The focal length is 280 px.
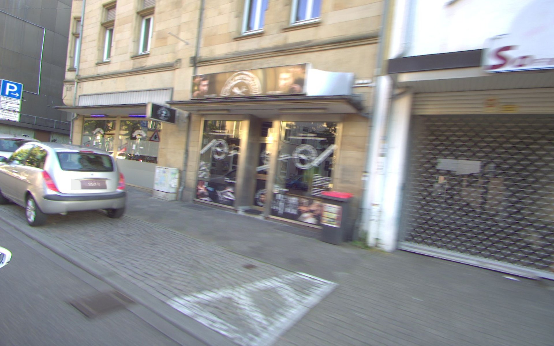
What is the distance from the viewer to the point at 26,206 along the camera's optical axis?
5.40 m

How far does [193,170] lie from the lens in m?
9.36

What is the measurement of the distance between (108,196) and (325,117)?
512 cm

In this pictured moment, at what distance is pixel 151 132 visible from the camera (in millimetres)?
17060

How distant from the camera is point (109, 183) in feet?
19.3

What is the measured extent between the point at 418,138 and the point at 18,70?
35.5 metres

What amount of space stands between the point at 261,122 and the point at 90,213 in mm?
5005

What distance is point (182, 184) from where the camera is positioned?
9514mm

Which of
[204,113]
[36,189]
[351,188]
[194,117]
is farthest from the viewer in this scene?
[194,117]

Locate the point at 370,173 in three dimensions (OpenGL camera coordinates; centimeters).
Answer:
(204, 16, -632)

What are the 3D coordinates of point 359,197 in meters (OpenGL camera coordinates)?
(1.84, -0.36, -6.47)

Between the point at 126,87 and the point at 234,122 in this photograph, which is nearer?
the point at 234,122

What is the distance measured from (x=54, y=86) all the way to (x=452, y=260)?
37.3m

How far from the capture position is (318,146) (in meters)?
13.5

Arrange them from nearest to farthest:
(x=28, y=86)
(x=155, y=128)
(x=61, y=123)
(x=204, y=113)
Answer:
(x=204, y=113), (x=155, y=128), (x=28, y=86), (x=61, y=123)

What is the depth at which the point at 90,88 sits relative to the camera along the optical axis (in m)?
13.2

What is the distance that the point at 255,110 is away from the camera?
7.62m

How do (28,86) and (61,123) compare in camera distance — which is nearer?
(28,86)

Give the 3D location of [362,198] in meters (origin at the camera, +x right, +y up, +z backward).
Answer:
(1.89, -0.39, -6.37)

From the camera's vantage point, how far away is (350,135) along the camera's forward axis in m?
6.63

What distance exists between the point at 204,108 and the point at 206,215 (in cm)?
292

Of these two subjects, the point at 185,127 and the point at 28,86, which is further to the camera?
the point at 28,86

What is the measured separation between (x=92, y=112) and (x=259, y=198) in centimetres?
873
